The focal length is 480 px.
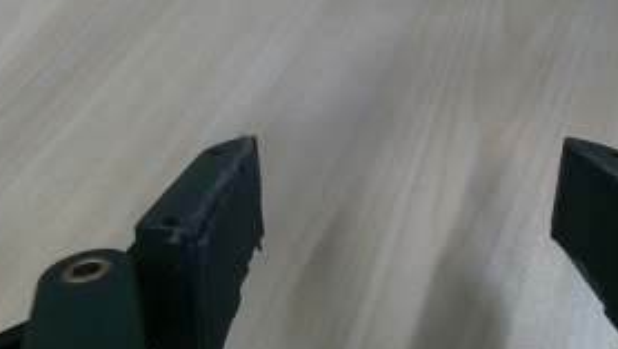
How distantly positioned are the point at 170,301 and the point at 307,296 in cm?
5.6

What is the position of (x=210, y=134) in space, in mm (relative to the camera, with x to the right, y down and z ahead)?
(-29, -12, 148)

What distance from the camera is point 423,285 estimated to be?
122mm

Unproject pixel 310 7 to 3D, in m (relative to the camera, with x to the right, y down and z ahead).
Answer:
(0.001, -0.060, 0.170)

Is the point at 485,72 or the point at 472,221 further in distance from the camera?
the point at 485,72

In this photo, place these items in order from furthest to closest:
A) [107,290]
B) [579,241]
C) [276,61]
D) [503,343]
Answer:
[276,61] > [503,343] > [579,241] > [107,290]

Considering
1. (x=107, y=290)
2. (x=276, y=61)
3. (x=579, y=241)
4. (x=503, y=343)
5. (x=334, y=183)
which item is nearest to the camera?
(x=107, y=290)

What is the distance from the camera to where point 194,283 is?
72mm

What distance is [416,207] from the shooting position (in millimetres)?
132

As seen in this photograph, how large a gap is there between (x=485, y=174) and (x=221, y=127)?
80 millimetres

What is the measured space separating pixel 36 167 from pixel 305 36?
0.296 ft

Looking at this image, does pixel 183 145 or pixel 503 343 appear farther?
pixel 183 145

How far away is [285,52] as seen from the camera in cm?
16.1

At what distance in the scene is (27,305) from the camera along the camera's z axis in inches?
5.10

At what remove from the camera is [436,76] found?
0.497 ft

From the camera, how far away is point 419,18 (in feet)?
0.536

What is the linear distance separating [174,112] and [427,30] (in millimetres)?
88

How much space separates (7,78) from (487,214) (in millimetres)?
156

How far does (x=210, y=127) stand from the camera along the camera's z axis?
14.9cm

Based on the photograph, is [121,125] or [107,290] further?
[121,125]

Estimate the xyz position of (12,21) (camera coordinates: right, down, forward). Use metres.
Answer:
(-0.103, -0.054, 0.176)

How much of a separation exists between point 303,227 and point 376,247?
0.067 feet

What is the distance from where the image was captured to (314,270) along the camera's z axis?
12.7 cm
